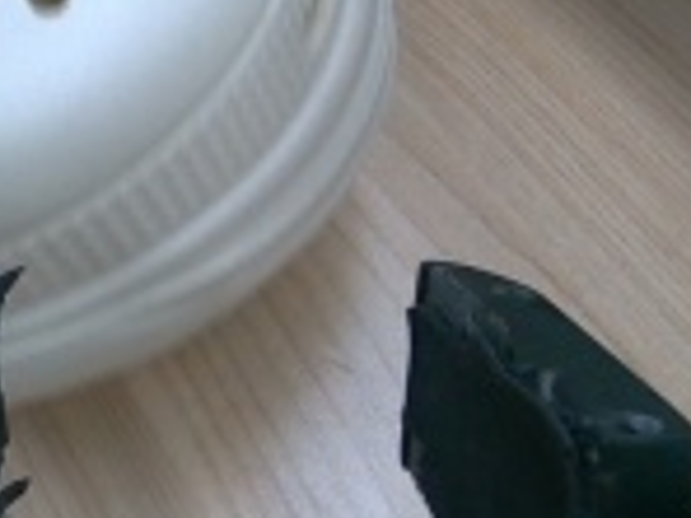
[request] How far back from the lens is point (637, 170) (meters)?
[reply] About 0.228 meters.
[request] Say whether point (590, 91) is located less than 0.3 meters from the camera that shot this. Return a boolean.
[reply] True
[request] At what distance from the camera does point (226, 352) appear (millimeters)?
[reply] About 199 millimeters.
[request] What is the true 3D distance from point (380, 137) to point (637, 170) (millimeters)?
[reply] About 52 millimeters.
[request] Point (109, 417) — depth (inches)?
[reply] About 7.5 inches.
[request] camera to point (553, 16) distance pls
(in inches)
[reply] About 9.8 inches.
